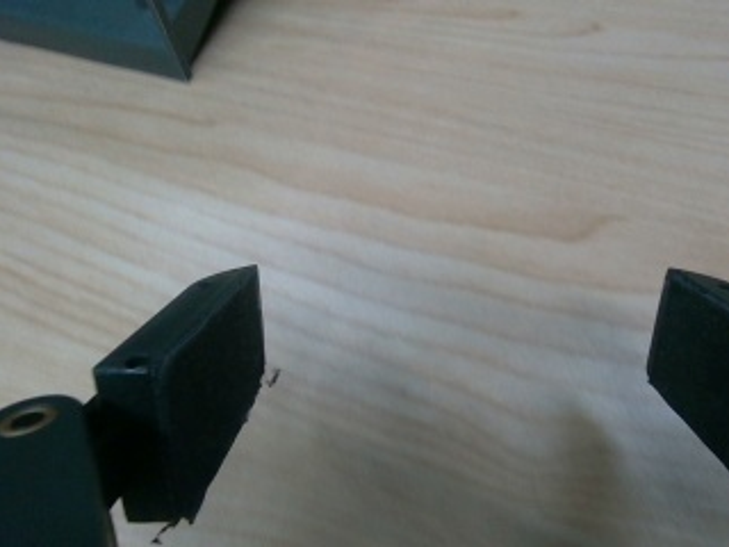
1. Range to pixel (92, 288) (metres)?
0.144 metres
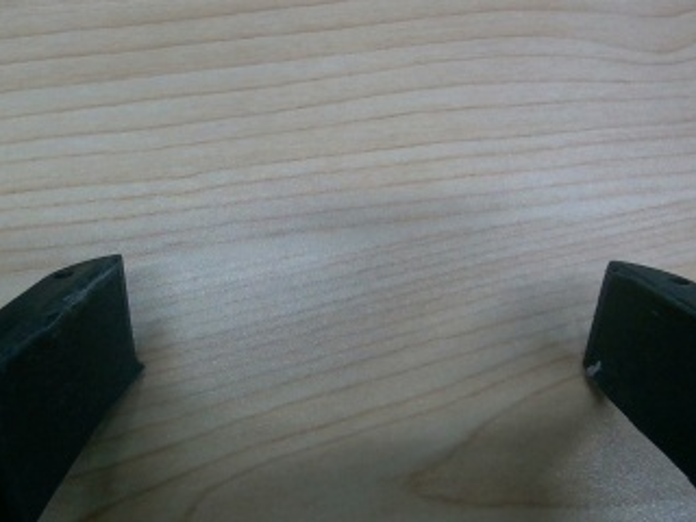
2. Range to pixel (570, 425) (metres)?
0.117 metres
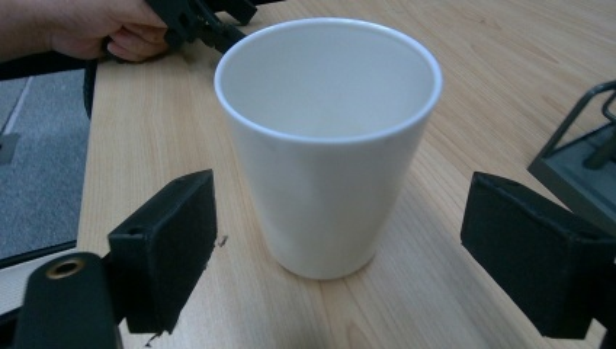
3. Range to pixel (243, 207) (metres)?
0.192 metres
